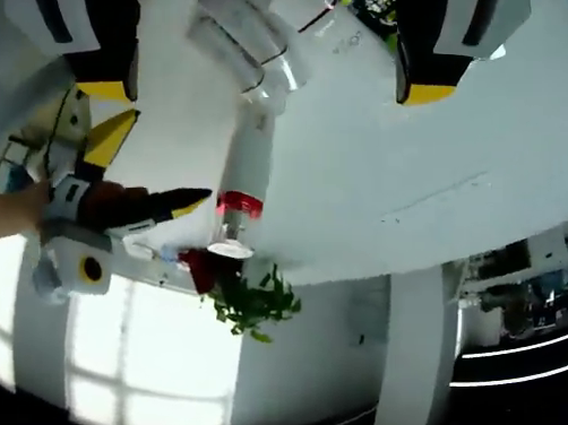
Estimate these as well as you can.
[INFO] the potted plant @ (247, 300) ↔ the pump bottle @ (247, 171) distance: 0.756 m
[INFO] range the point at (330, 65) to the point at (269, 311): 0.876 m
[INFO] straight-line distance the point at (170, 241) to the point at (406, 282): 2.673 m
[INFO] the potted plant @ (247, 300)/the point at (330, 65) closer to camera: the point at (330, 65)
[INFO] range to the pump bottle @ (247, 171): 0.213 m
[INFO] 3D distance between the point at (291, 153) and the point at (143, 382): 2.585 m
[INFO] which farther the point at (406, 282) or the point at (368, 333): the point at (368, 333)
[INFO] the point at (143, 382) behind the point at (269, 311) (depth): 0.733 m
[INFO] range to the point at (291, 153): 0.335 m
